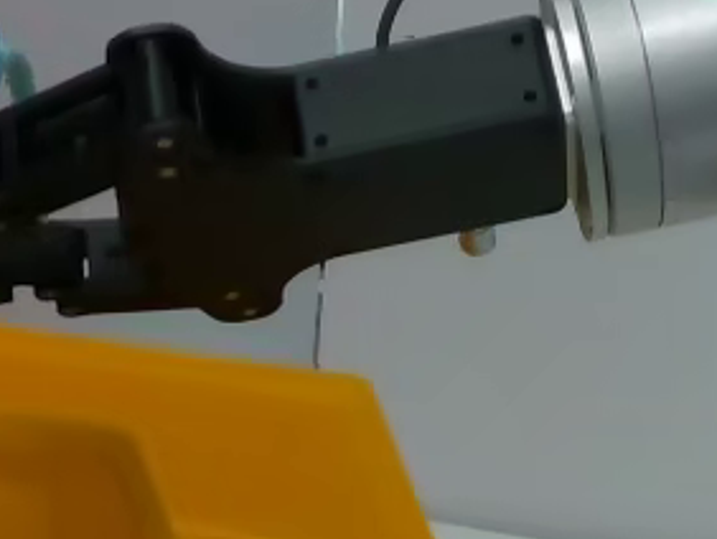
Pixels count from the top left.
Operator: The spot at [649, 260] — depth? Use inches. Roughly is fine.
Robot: 31in
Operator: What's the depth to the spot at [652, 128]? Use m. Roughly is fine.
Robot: 0.32m
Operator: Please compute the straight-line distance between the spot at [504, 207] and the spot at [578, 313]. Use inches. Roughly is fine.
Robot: 19in
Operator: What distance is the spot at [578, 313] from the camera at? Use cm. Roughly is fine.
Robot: 81cm
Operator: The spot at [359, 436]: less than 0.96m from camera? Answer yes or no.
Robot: yes
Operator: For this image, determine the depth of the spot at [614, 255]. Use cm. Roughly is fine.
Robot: 80cm
